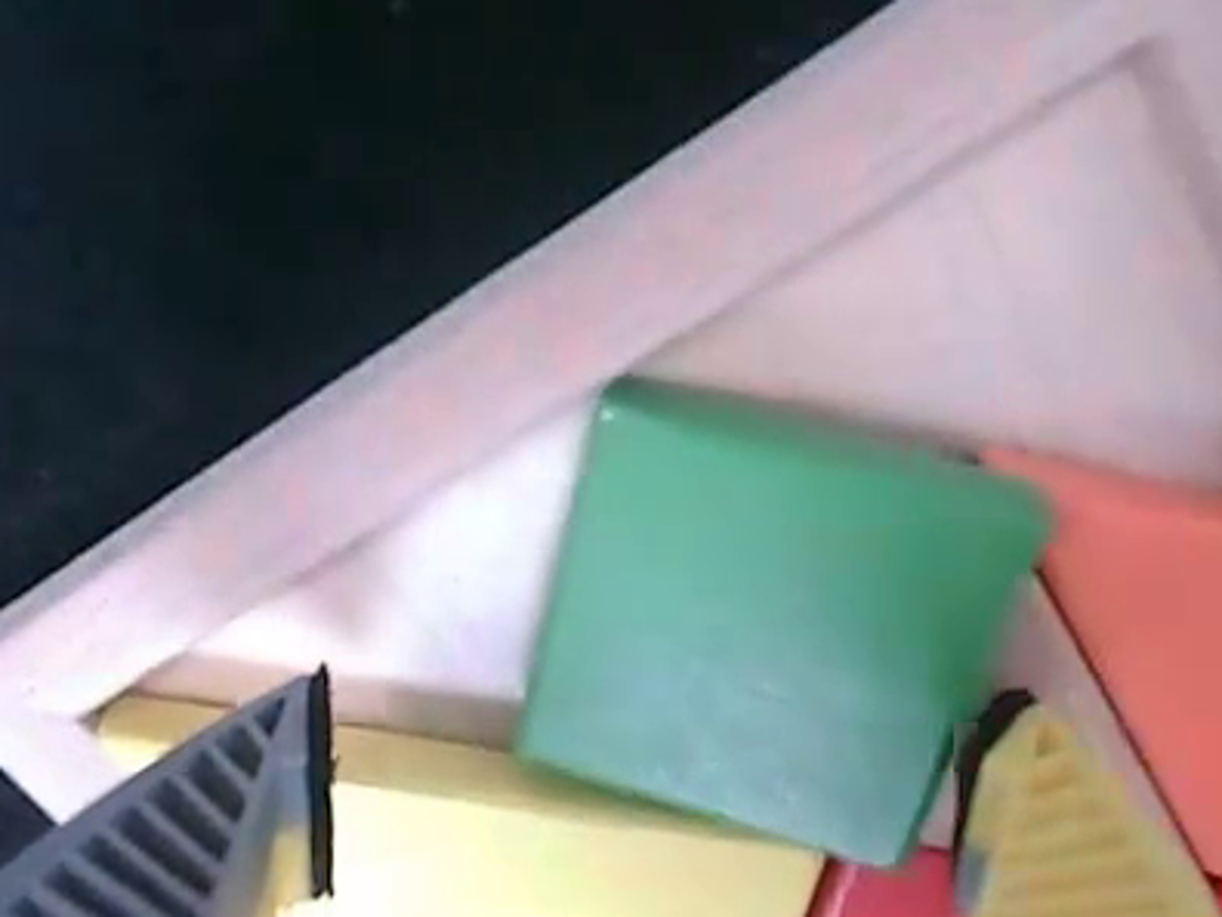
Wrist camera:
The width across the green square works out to 4 centimetres.
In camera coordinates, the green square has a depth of 12 centimetres.
